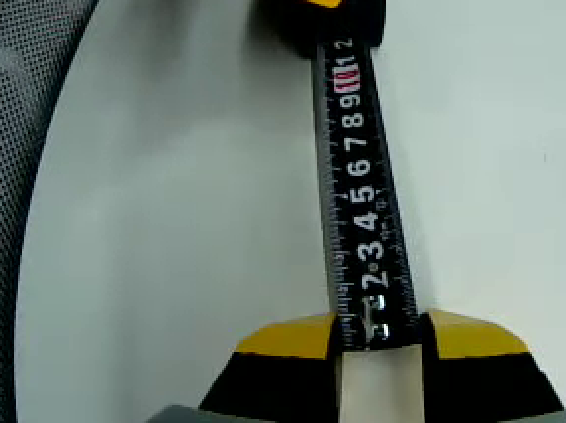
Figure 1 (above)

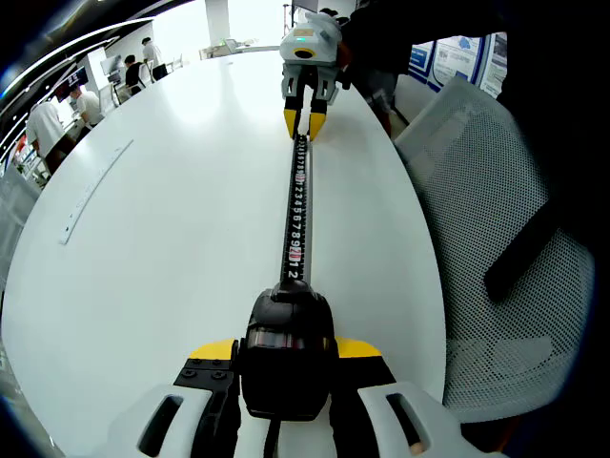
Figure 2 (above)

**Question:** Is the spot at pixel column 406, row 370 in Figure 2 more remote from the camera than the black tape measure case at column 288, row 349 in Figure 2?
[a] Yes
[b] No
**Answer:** a

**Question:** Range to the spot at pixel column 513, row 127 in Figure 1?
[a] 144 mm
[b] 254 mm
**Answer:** a

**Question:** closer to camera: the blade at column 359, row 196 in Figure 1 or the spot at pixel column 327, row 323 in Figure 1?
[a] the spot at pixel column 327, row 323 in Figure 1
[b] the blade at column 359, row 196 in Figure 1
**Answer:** a

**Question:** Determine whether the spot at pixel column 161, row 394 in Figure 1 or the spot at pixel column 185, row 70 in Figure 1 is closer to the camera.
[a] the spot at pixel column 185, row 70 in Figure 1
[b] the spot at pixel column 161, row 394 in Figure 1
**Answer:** b

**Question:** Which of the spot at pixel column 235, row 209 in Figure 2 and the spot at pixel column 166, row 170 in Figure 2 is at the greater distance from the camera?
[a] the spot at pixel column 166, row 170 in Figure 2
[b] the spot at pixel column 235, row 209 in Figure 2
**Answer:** a

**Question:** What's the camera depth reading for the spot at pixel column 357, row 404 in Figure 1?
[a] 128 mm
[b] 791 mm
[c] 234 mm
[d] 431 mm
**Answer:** a

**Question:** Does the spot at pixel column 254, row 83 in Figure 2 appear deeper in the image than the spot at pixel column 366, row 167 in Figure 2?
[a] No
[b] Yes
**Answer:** b

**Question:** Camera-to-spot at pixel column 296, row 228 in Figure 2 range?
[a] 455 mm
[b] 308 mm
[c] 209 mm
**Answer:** c

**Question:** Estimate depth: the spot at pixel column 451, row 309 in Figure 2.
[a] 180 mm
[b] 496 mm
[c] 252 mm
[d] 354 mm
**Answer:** a

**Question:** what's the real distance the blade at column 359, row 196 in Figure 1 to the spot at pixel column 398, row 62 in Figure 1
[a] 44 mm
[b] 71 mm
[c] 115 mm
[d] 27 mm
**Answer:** b

